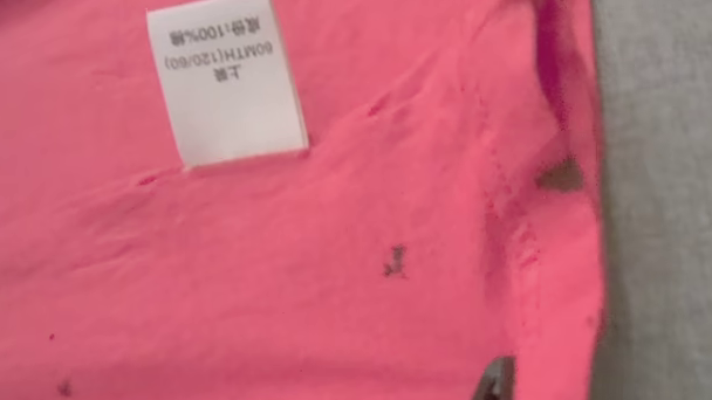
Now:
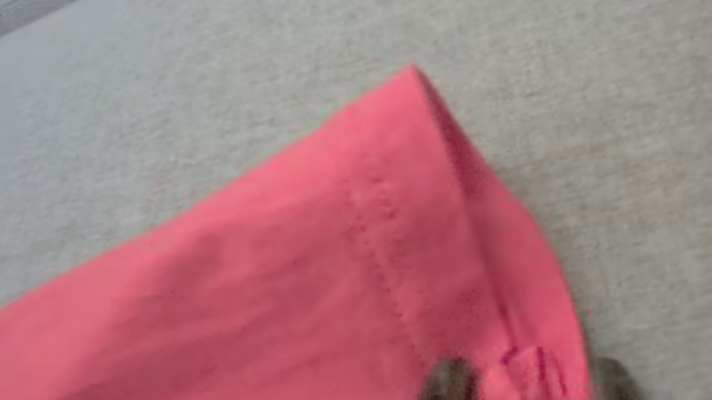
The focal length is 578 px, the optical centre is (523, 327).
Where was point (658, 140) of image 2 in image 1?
out of view
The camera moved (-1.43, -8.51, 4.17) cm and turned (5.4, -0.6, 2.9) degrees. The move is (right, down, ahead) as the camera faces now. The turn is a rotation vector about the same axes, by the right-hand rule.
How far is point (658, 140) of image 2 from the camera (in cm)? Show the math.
Match in image 1: out of view, so can't triangulate
Depth by eye ≈ 11.9 cm
